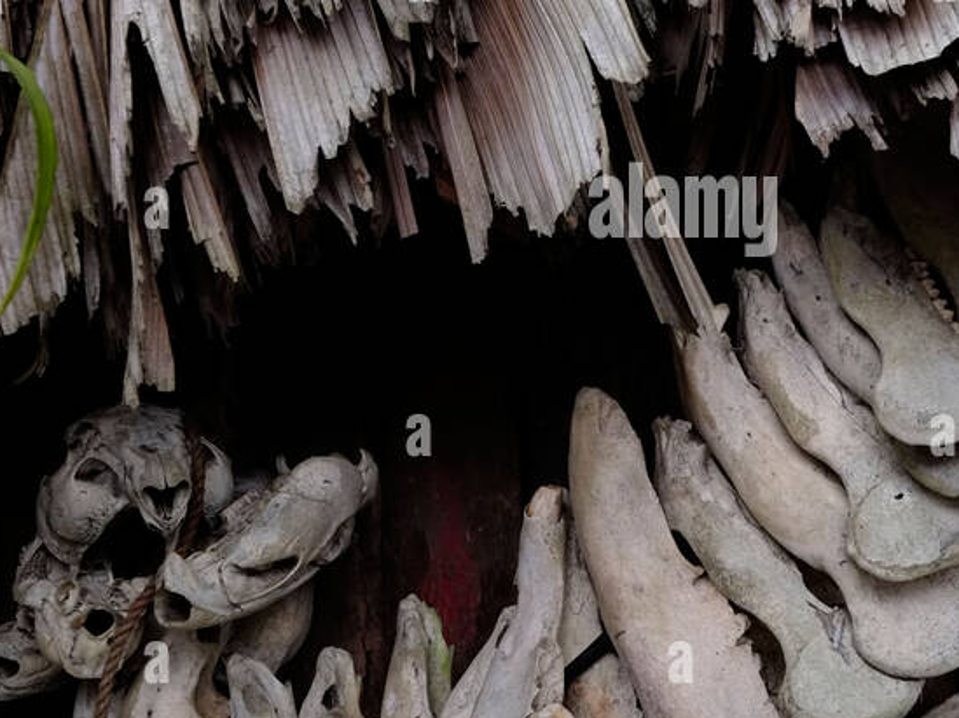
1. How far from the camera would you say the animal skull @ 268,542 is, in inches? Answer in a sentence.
Along the camera's viewing axis, the animal skull @ 268,542 is 39 in out.
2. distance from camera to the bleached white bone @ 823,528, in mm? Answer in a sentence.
The bleached white bone @ 823,528 is at a depth of 979 mm.
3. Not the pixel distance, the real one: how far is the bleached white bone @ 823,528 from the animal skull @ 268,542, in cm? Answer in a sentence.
The distance from the bleached white bone @ 823,528 to the animal skull @ 268,542 is 24 cm.
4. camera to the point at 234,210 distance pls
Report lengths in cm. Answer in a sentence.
The point at 234,210 is at a depth of 96 cm.
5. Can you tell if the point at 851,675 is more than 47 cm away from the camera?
yep
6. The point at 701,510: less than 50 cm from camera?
nope
